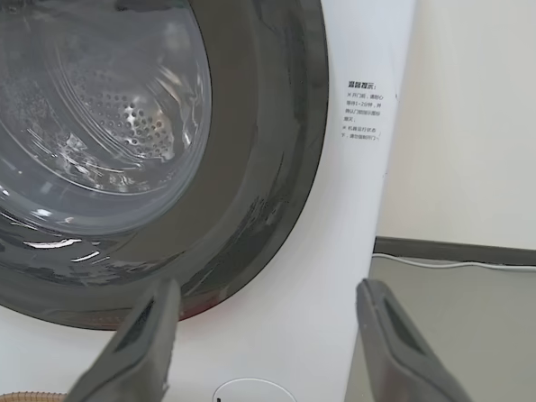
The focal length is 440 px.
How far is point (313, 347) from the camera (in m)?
0.494
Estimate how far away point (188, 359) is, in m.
0.526
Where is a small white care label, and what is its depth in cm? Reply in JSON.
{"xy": [363, 120], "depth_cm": 36.0}
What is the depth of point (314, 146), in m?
0.335
